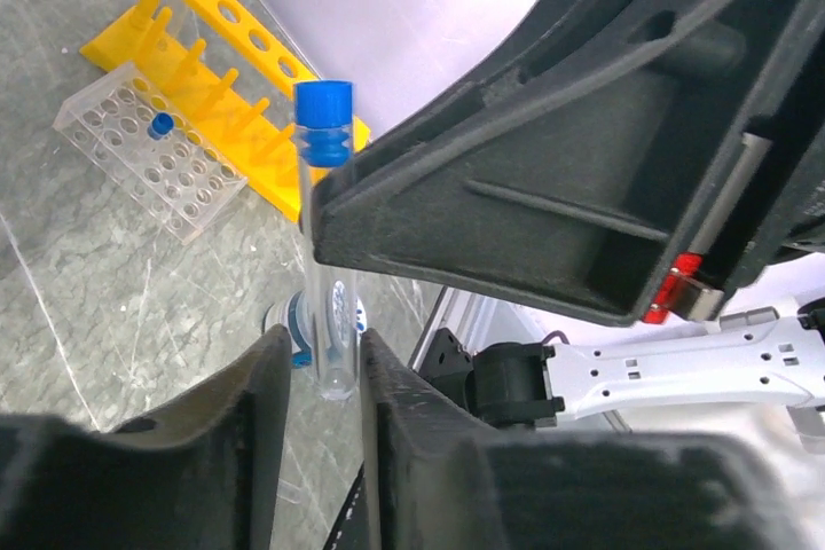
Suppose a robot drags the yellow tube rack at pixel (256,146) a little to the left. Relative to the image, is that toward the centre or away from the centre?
away from the centre
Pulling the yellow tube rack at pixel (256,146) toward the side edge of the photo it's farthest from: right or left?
right
